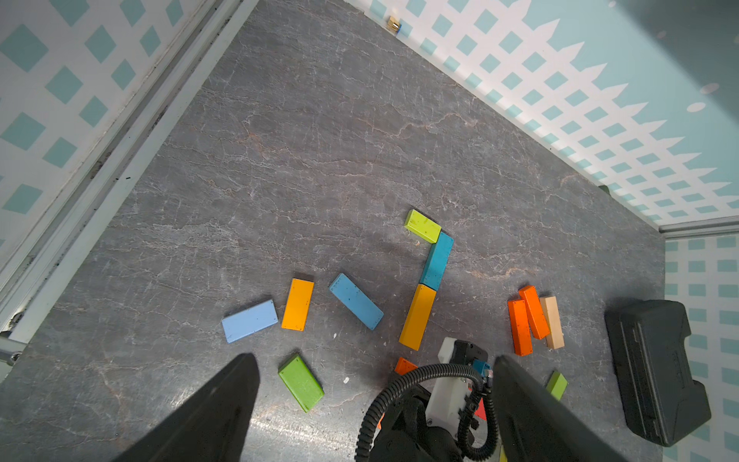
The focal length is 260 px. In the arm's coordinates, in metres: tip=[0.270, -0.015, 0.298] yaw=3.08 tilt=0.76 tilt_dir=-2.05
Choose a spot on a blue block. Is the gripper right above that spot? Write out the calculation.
Blue block: at (347, 292)
Spot straight below the gripper: (300, 307)
Error right in the image ≈ 0.065 m
Error up in the image ≈ 0.016 m
Image right, in the arm's axes = (cos(yaw), sin(yaw)) = (cos(3.08), sin(3.08)) = (-0.998, 0.062)
Image up, in the arm's axes = (-sin(yaw), cos(yaw)) = (-0.062, -0.998)
Move = error right × image right + error up × image up = 0.065 × (-0.998, 0.062) + 0.016 × (-0.062, -0.998) = (-0.066, -0.012) m
New position = tip + move = (0.270, -0.015) + (-0.066, -0.012) = (0.204, -0.027) m
Distance to move = √((-0.066)² + (-0.012)²) = 0.067 m
Lined up (within 0.02 m)? 0.067 ≥ 0.02, so no
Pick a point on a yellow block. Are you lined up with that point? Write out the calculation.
Yellow block: at (419, 312)
Spot straight below the gripper: (300, 307)
Error right in the image ≈ 0.182 m
Error up in the image ≈ -0.013 m
Image right, in the arm's axes = (cos(yaw), sin(yaw)) = (cos(3.08), sin(3.08)) = (-0.998, 0.062)
Image up, in the arm's axes = (-sin(yaw), cos(yaw)) = (-0.062, -0.998)
Move = error right × image right + error up × image up = 0.182 × (-0.998, 0.062) + (-0.013) × (-0.062, -0.998) = (-0.181, 0.024) m
New position = tip + move = (0.270, -0.015) + (-0.181, 0.024) = (0.089, 0.009) m
Distance to move = √((-0.181)² + 0.024²) = 0.183 m
Lined up (within 0.02 m)? 0.183 ≥ 0.02, so no
